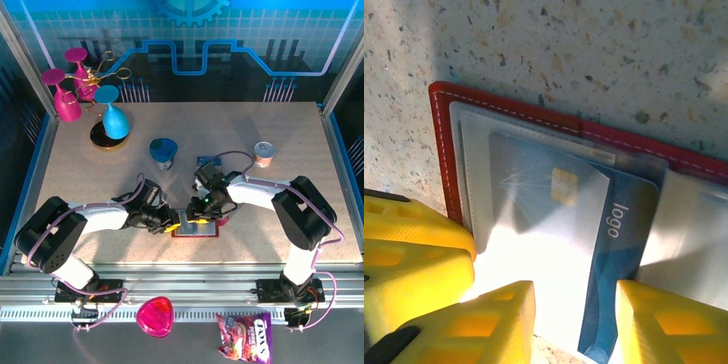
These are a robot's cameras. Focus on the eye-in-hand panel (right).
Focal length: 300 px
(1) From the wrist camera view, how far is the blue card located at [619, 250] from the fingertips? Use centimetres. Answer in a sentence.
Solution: The distance separating the blue card located at [619, 250] from the fingertips is 2 cm.
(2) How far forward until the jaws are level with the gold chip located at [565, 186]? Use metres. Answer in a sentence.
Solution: Along where the gripper points, the separation between its tips and the gold chip located at [565, 186] is 0.01 m.
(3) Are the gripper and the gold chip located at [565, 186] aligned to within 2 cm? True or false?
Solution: False.
